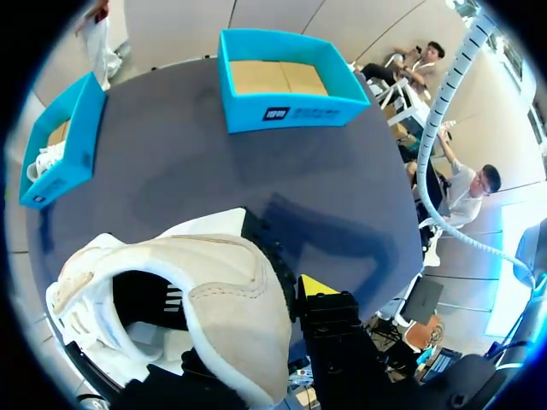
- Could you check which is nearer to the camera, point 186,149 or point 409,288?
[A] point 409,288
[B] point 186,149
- B
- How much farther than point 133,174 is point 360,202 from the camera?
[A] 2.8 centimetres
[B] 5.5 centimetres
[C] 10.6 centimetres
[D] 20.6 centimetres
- D
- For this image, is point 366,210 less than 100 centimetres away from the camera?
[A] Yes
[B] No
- A
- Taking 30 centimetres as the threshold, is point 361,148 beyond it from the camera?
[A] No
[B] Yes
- B
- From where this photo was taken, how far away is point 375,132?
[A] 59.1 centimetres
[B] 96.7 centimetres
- A
